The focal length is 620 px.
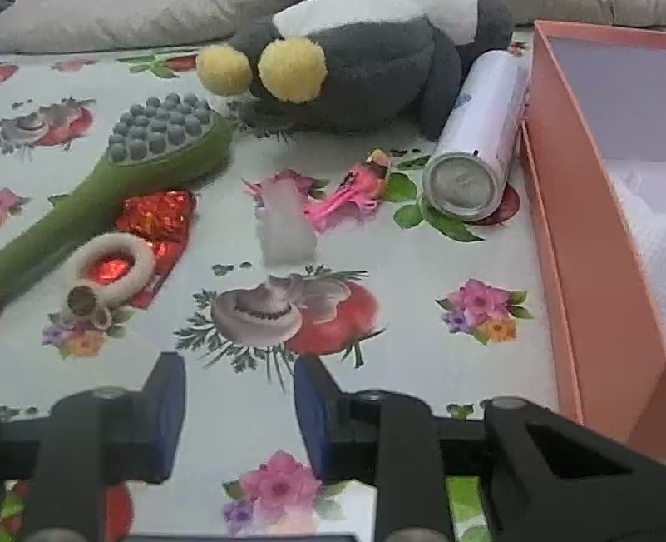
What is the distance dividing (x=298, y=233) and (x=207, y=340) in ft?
0.32

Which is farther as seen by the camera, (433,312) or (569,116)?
(433,312)

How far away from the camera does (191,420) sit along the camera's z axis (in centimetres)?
32.8

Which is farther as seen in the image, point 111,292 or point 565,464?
point 111,292

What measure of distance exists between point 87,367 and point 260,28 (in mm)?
339

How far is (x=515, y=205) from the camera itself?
0.47 meters

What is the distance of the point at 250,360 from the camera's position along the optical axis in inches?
14.20

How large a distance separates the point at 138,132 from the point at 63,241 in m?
0.11

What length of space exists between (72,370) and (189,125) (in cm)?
22.5

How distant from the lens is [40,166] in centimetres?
52.7

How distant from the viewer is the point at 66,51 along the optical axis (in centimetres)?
72.9

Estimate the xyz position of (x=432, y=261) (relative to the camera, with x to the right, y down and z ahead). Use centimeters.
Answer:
(6.9, -0.6, 42.5)

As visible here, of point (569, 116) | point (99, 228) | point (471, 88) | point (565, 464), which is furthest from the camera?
point (471, 88)

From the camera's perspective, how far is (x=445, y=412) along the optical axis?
32.8cm

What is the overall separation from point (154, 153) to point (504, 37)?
14.23 inches

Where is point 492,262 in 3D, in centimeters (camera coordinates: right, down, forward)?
(11.2, -0.5, 42.4)

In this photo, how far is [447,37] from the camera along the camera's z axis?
1.788 feet

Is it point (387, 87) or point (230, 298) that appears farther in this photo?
point (387, 87)

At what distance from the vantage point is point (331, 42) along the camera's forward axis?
0.46 metres

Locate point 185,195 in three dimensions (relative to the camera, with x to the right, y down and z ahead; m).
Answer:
(-0.109, -0.056, 0.443)

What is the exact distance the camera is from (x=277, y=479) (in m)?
0.30

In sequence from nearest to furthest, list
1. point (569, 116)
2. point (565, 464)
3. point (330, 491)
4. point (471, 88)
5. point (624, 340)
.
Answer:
1. point (565, 464)
2. point (624, 340)
3. point (330, 491)
4. point (569, 116)
5. point (471, 88)

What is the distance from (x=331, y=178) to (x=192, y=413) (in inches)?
9.47
